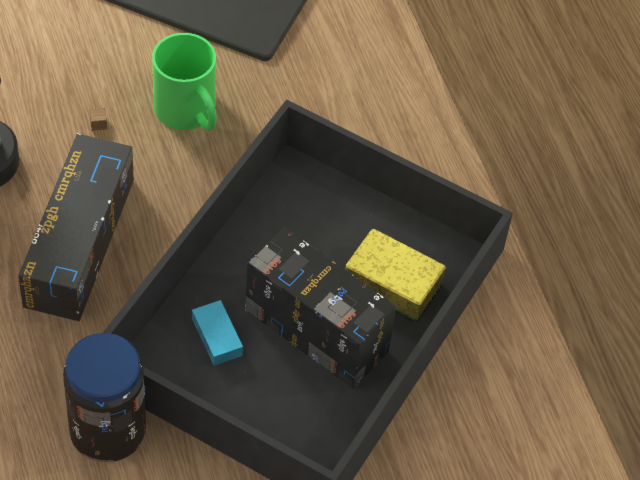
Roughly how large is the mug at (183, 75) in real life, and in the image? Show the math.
Real size ≈ 11.5 cm
Endpoints: (183, 33), (185, 129)
Size in the image = √((185 - 183)² + (129 - 33)²) = 96 px
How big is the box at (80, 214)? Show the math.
Real size ≈ 21.4 cm
Endpoints: (43, 312), (109, 141)
Size in the image = √((109 - 43)² + (312 - 141)²) = 183 px
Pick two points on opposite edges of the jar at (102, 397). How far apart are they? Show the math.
Real size ≈ 7.9 cm
Endpoints: (66, 399), (144, 395)
Size in the image = √((144 - 66)² + (399 - 395)²) = 78 px
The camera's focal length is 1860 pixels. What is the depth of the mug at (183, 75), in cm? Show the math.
Distance = focal length × real size / size in the image = 1860 × 11.5 / 96 = 222.8 cm
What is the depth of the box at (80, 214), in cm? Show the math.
Distance = focal length × real size / size in the image = 1860 × 21.4 / 183 = 217.5 cm
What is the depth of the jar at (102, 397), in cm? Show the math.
Distance = focal length × real size / size in the image = 1860 × 7.9 / 78 = 188.4 cm
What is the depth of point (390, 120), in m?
2.269
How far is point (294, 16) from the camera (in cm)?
234.1
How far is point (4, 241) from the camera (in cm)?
213.7
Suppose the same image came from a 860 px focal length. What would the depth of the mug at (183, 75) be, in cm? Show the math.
Distance = focal length × real size / size in the image = 860 × 11.5 / 96 = 103.0 cm
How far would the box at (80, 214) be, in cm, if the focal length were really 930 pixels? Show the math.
Distance = focal length × real size / size in the image = 930 × 21.4 / 183 = 108.8 cm
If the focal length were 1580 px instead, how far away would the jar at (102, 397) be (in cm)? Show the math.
Distance = focal length × real size / size in the image = 1580 × 7.9 / 78 = 160.0 cm
